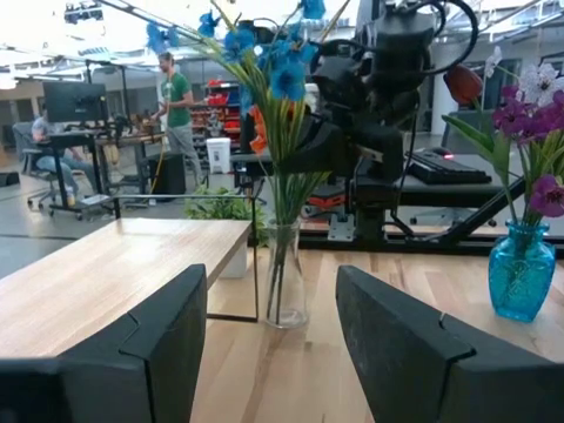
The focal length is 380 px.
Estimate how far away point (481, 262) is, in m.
0.682
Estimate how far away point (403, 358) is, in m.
0.071
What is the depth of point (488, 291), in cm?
58.3
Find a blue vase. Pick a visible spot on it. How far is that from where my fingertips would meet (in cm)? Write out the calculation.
Where the fingertips would meet: at (273, 281), depth ≈ 11.0 cm
Blue vase: at (519, 276), depth ≈ 49.0 cm
Ahead = object depth − fingertip depth = 49.0 − 11.0 = 38.0 cm
Right of the fingertips ≈ 35.6 cm
Down from the fingertips ≈ 6.1 cm
Straight-line distance = √(ahead² + right² + down²) = √(38.0² + 35.6² + 6.1²) = 52.4 cm
